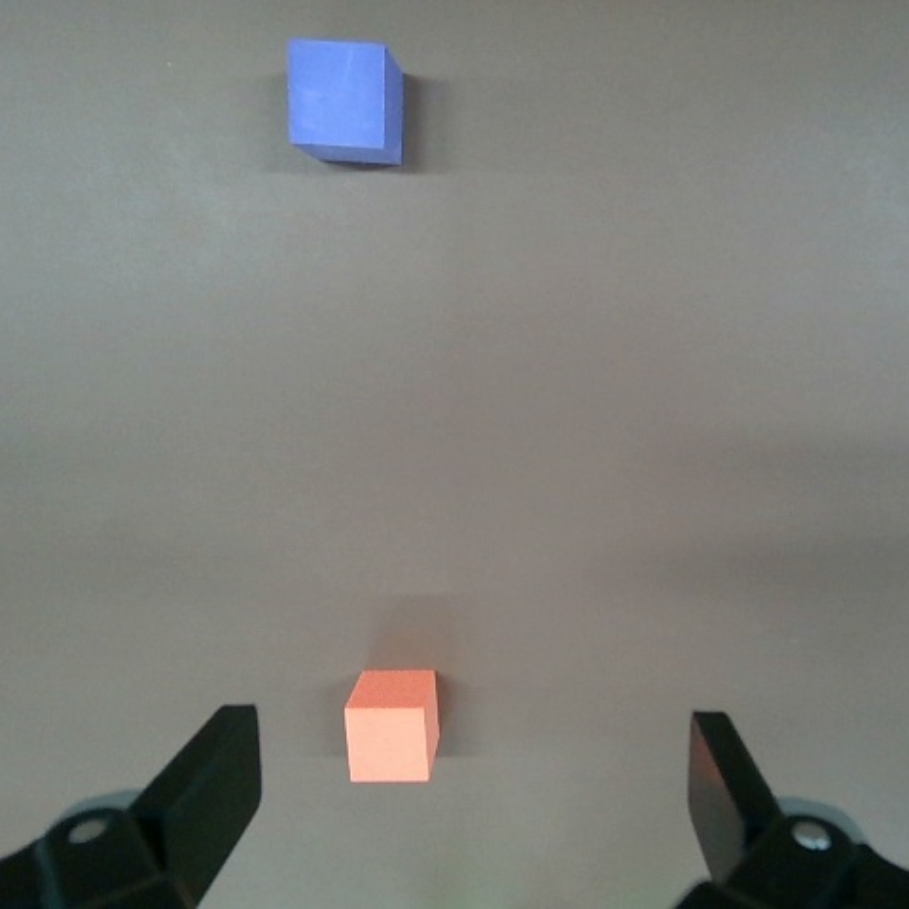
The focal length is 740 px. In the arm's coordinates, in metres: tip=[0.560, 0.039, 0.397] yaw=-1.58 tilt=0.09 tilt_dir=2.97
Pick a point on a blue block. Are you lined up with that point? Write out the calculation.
Blue block: pixel (345, 84)
Going straight down, the gripper lands at: (517, 431)
Offset right in the image ≈ -0.101 m
Offset up in the image ≈ 0.228 m
Image right, in the arm's axes = (cos(yaw), sin(yaw)) = (cos(-1.58), sin(-1.58)) = (-0.009, -1.000)
Image up, in the arm's axes = (-sin(yaw), cos(yaw)) = (1.000, -0.009)
Move = offset right · image right + offset up · image up = -0.101 · (-0.009, -1.000) + 0.228 · (1.000, -0.009) = (0.229, 0.099) m
New position = tip + move = (0.560, 0.039) + (0.229, 0.099) = (0.789, 0.138) m
Length of the move = √(0.229² + 0.099²) = 0.249 m
Lined up (within 0.02 m)? 0.249 ≥ 0.02, so no
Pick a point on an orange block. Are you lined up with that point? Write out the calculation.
Orange block: pixel (392, 718)
Going straight down, the gripper lands at: (517, 431)
Offset right in the image ≈ -0.093 m
Offset up in the image ≈ -0.205 m
Image right, in the arm's axes = (cos(yaw), sin(yaw)) = (cos(-1.58), sin(-1.58)) = (-0.009, -1.000)
Image up, in the arm's axes = (-sin(yaw), cos(yaw)) = (1.000, -0.009)
Move = offset right · image right + offset up · image up = -0.093 · (-0.009, -1.000) + (-0.205) · (1.000, -0.009) = (-0.204, 0.095) m
New position = tip + move = (0.560, 0.039) + (-0.204, 0.095) = (0.356, 0.134) m
Length of the move = √((-0.204)² + 0.095²) = 0.225 m
Lined up (within 0.02 m)? 0.225 ≥ 0.02, so no
